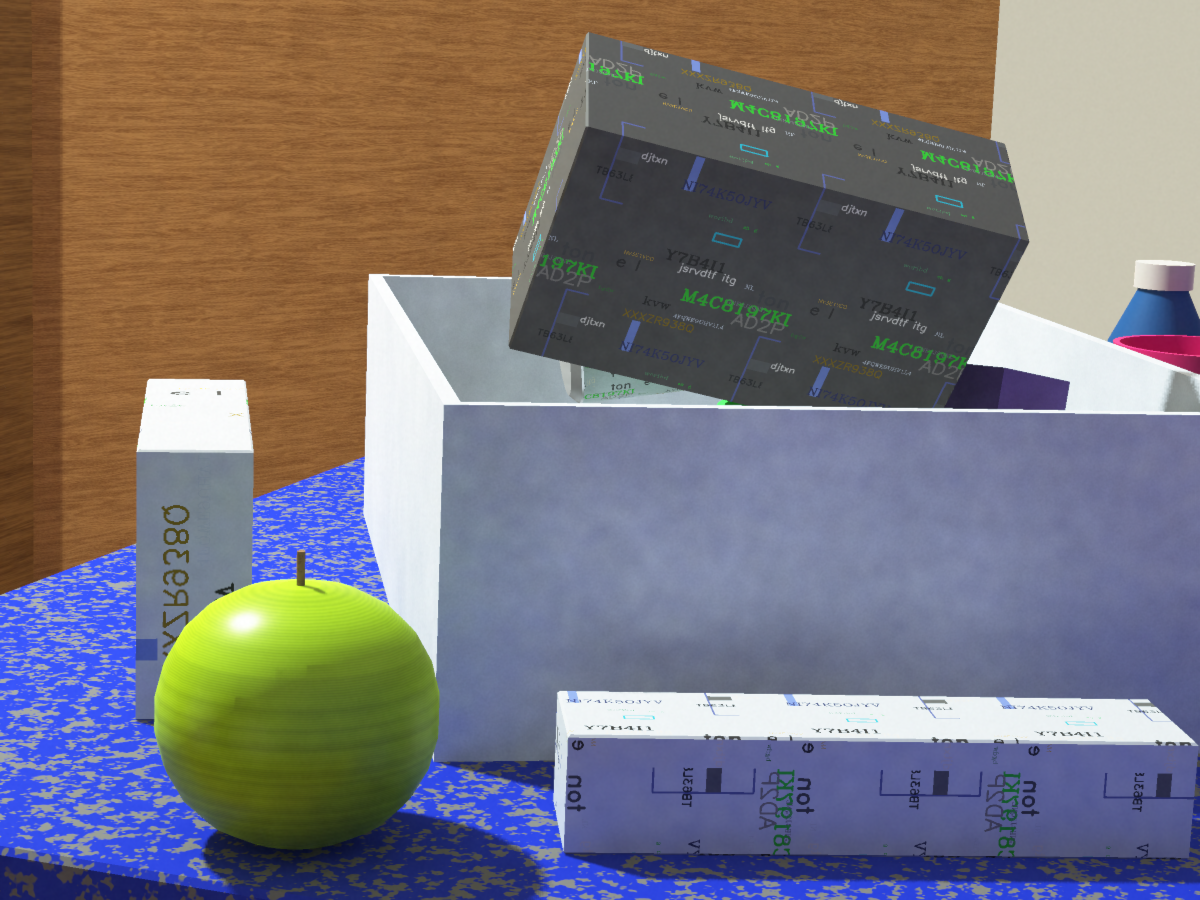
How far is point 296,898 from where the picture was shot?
2.117 feet

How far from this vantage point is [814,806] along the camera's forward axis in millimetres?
689

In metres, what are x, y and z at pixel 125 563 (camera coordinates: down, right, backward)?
(0.050, -0.211, -1.031)

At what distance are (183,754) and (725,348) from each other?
0.310 meters

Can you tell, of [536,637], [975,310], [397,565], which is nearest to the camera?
[536,637]

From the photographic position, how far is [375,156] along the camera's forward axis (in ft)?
15.844

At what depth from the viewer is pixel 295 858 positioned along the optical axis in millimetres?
674

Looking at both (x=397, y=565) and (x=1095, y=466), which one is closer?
(x=1095, y=466)

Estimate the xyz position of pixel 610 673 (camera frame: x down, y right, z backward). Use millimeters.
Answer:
(74, 4, -772)

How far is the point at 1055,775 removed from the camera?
0.694 metres

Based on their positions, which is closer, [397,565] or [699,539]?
[699,539]

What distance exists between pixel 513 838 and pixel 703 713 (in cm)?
6.9

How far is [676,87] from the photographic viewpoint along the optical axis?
86.1 cm

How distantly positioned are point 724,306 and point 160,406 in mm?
216

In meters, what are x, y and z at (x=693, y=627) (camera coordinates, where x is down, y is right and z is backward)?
(0.059, 0.031, -0.774)

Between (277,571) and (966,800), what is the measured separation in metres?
0.422

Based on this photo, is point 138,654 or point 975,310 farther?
point 975,310

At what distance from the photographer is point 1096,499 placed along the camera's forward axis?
0.789m

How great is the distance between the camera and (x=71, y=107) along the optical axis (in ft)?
14.137

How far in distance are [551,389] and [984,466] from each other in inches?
15.99

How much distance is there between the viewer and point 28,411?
408.4 cm

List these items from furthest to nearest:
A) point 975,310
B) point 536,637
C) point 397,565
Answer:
point 397,565 > point 975,310 > point 536,637

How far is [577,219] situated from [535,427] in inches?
4.82
